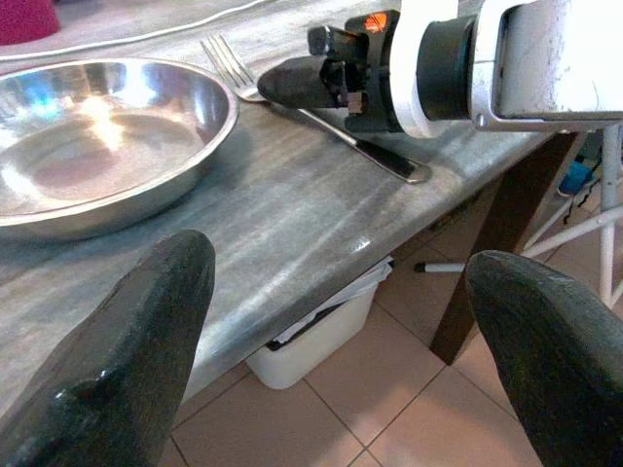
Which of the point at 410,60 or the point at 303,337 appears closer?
the point at 410,60

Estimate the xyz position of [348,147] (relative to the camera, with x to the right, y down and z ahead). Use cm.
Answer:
(2.0, -4.9, 23.1)

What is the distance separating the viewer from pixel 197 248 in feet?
0.294

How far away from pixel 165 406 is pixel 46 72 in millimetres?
243

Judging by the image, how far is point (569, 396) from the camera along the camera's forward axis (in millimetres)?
64

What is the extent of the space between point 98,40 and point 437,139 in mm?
330

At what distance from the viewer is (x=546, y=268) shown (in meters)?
0.080

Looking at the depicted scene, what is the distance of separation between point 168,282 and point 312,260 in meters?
0.101

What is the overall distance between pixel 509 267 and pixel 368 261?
97 millimetres

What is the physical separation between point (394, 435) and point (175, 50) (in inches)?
30.76

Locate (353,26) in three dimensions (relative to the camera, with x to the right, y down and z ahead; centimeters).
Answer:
(2.1, -10.3, 19.8)

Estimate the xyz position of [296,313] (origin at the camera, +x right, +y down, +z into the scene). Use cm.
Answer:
(-0.7, 3.3, 15.8)

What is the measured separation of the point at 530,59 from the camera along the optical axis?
0.486 feet

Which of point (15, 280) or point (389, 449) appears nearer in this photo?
point (15, 280)

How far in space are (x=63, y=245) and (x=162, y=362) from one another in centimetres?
13.6

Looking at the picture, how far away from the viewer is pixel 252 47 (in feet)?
1.155

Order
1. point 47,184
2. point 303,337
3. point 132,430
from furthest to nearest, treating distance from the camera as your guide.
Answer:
point 303,337 → point 47,184 → point 132,430

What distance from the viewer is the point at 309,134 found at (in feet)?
0.792

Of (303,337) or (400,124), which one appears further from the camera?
(303,337)

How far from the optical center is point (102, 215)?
0.496 feet

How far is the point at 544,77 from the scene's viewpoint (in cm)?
14.5

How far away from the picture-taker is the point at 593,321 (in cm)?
6.4

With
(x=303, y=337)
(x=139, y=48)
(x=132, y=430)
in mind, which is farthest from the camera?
(x=303, y=337)
